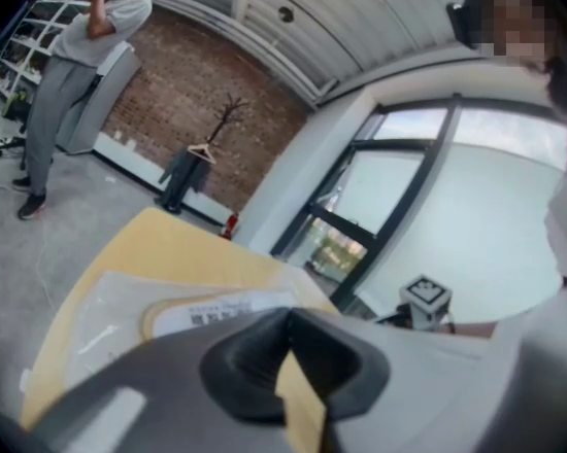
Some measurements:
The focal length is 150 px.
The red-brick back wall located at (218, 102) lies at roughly 1.80m from the camera.
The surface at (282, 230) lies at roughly 1.61m from the camera.
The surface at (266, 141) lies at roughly 2.24m from the camera.
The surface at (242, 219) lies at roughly 2.20m from the camera.
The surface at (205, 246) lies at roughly 0.37m from the camera.
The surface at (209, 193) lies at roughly 2.23m from the camera.
